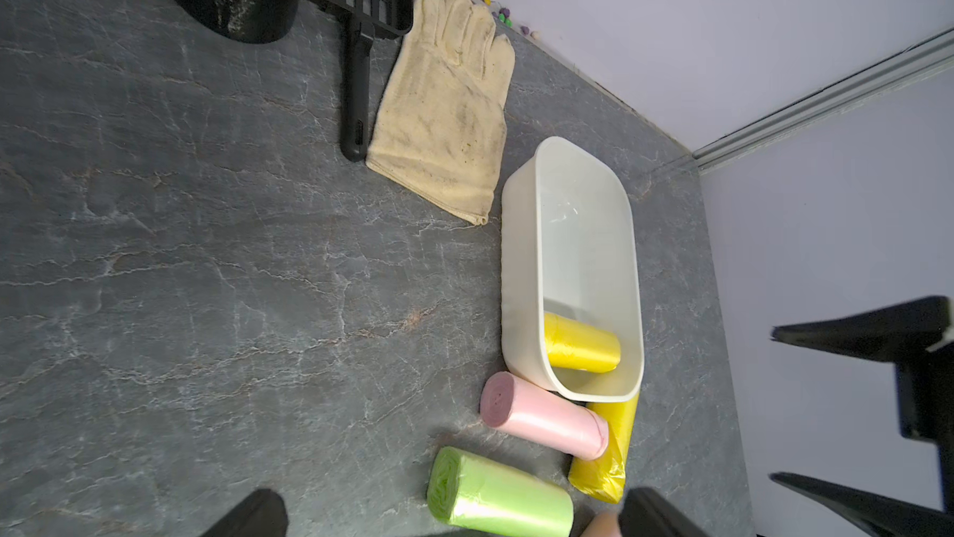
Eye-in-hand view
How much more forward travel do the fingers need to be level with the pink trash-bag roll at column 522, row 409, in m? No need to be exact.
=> 0.17 m.
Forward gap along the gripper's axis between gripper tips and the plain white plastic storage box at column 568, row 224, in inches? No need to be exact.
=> 15 in.
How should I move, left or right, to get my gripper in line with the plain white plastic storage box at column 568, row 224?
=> Right.
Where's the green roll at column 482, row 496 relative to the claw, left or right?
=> Right.
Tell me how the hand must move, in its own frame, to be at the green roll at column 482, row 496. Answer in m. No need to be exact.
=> 0.03 m to the right / 0.16 m down / 0.12 m forward.
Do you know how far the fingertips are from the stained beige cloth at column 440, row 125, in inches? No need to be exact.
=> 13 in.
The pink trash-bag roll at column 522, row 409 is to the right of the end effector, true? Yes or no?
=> Yes.
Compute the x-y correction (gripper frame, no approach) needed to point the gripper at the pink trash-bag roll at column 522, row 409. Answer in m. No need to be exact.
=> 0.07 m to the right / 0.12 m down.
